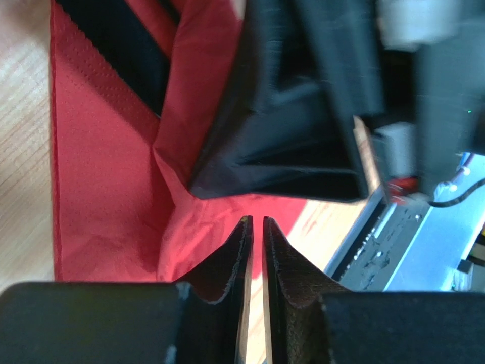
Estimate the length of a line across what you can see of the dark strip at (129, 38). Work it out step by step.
Real size ≈ 1.9 cm
Opposite edges: (105, 60), (144, 26)
Apparent size = √((144 - 105)² + (60 - 26)²) = 52 px
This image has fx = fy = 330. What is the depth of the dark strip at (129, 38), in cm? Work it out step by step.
Depth = focal length · real size / apparent size = 330 · 1.9 / 52 = 12.1 cm
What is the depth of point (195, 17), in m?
0.132
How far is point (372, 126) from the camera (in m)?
0.086
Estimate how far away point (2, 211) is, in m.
0.111
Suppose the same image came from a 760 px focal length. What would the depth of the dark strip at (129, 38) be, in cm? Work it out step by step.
Depth = focal length · real size / apparent size = 760 · 1.9 / 52 = 27.8 cm
